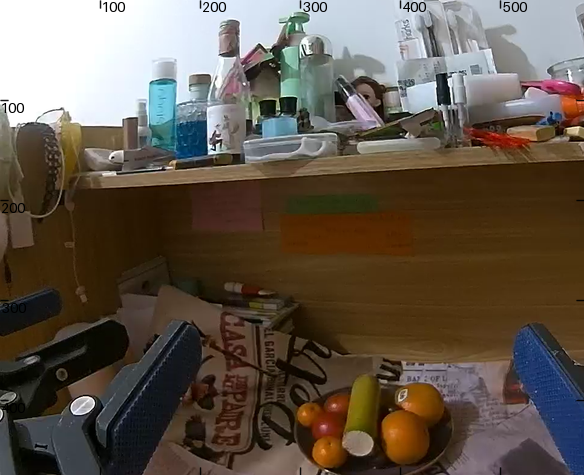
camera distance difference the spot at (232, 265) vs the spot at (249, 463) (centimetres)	25.6
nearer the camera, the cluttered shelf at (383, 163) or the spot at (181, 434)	cluttered shelf at (383, 163)
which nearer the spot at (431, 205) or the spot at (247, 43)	spot at (431, 205)
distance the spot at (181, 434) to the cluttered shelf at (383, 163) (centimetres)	42.3
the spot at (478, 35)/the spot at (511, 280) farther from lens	spot at (511, 280)
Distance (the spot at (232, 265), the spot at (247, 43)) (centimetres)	37.5
